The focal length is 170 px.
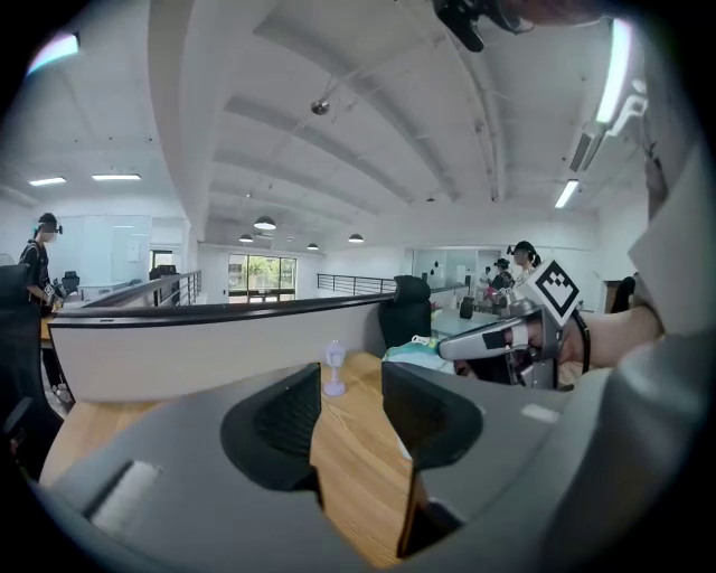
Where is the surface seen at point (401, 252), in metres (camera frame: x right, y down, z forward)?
(1.670, -1.069, 5.666)

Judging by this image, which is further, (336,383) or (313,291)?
(313,291)

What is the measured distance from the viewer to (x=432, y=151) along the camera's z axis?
2.752 m

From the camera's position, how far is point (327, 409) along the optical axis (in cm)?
43.8

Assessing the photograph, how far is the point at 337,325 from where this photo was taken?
0.781 m

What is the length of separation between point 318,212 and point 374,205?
6.795ft

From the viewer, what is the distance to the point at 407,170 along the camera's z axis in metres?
3.650

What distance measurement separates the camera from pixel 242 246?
5792mm

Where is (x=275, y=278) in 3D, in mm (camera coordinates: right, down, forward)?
(-3086, -200, 6401)

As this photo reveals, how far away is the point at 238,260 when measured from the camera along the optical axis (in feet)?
18.898

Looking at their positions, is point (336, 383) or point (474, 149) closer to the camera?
point (336, 383)

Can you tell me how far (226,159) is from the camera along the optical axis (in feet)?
9.068

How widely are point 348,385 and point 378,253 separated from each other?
5.789 meters

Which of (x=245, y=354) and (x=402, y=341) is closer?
(x=245, y=354)

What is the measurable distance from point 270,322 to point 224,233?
22.910 ft

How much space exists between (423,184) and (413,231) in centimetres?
162.7

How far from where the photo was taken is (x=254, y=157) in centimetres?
302.4

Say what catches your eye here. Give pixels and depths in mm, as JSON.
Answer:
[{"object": "pouch", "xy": [413, 353], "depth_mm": 201}]
